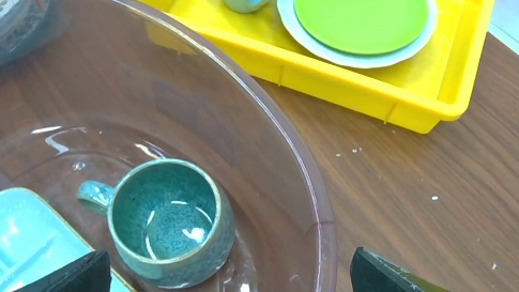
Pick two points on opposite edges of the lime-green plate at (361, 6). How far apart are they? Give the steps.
Actual size ≈ 15.1 cm
Edge pixels: (294, 6), (427, 6)
Apparent size = 427 - 294 = 133 px
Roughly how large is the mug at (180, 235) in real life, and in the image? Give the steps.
Actual size ≈ 11.0 cm
Edge pixels: (132, 170), (210, 276)
Apparent size = √((210 - 132)² + (276 - 170)²) = 132 px
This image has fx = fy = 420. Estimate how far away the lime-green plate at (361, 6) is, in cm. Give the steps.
Distance = focal length · actual size / apparent size = 420 · 15.1 / 133 = 47.7 cm
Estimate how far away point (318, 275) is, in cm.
24.2
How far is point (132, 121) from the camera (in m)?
0.450
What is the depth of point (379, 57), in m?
0.452
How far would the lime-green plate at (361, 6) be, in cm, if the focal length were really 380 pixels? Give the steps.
Distance = focal length · actual size / apparent size = 380 · 15.1 / 133 = 43.1 cm
